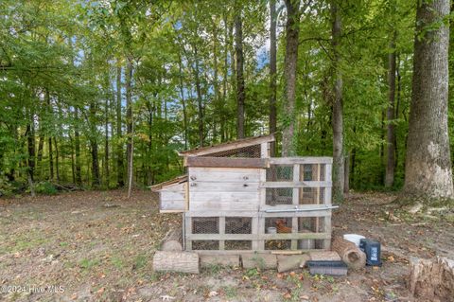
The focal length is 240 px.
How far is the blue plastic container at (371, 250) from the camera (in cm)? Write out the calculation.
Endpoints: (369, 239), (369, 266)
Physical size ≈ 36.3 cm
Size in the image = 266 − 239 = 27 px
Distance from the camera = focal length × physical size / size in the image = 240 × 36.3 / 27 = 322.7 cm
